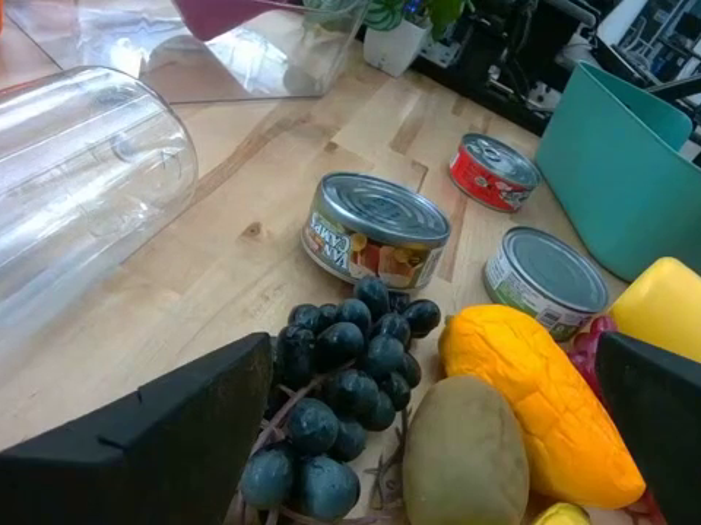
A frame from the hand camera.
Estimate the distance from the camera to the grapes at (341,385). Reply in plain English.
The range from the camera to the grapes at (341,385) is 18.0 cm.
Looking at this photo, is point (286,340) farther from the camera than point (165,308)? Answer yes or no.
no
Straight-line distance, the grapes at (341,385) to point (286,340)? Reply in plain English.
The vector from the grapes at (341,385) to point (286,340) has a length of 2.9 cm.
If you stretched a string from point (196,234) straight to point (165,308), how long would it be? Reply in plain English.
Straight-line distance, point (196,234) to point (165,308): 5.7 cm.
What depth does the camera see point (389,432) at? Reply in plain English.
The range from the camera to point (389,432) is 21.2 cm.
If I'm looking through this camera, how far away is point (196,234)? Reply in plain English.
Point (196,234) lies at roughly 26.6 cm from the camera.
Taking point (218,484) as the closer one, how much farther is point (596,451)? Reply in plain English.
With point (218,484) set to zero depth, point (596,451) sits at 10.6 cm.
